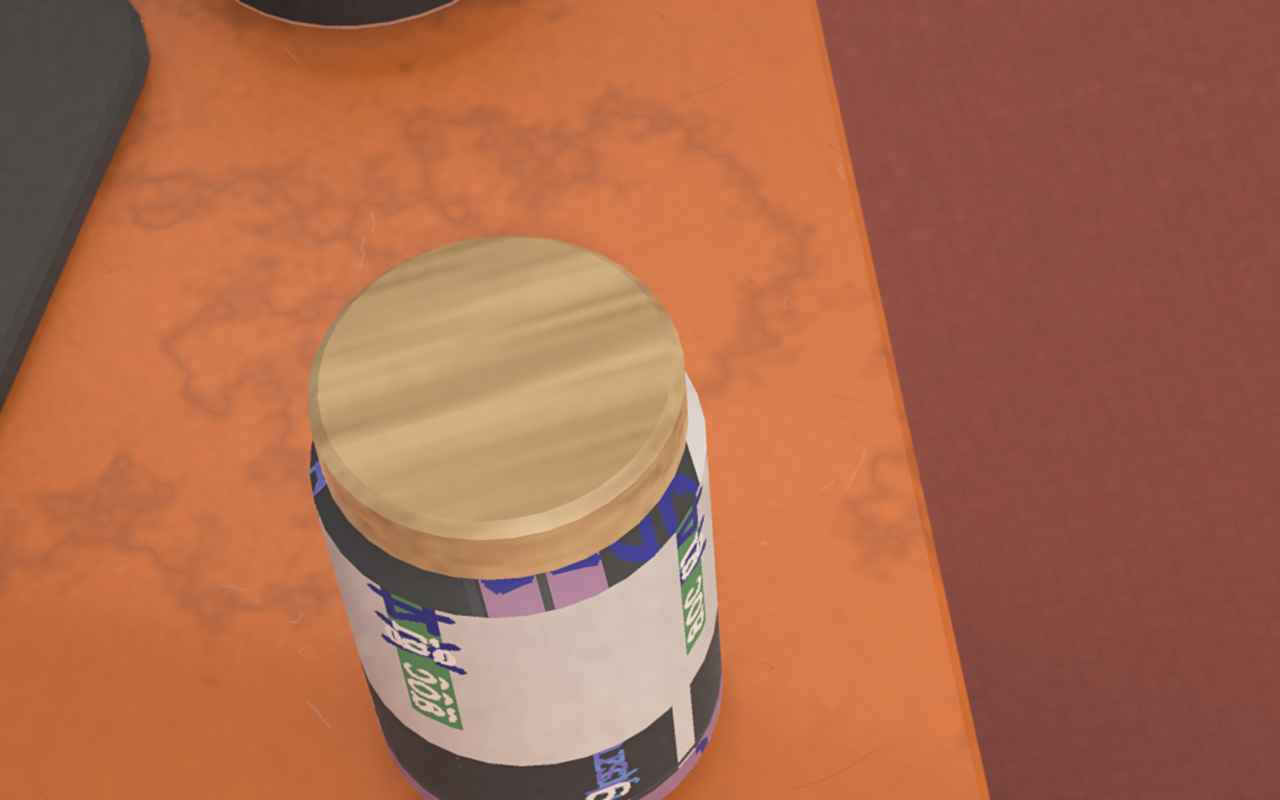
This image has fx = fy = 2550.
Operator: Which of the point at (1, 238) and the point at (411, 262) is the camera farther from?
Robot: the point at (1, 238)
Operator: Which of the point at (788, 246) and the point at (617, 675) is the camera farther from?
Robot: the point at (788, 246)
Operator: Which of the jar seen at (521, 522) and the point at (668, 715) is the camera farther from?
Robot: the point at (668, 715)
